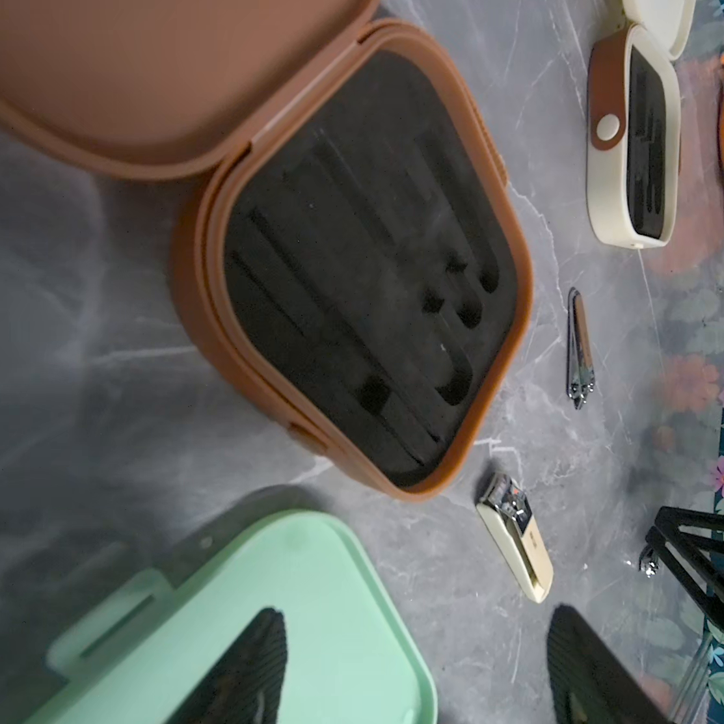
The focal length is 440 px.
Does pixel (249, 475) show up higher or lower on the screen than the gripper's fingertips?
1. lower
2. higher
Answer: 2.
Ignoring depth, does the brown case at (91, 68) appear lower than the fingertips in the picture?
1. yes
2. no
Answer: 2.
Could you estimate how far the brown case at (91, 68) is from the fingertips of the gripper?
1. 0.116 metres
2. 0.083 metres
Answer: 1.
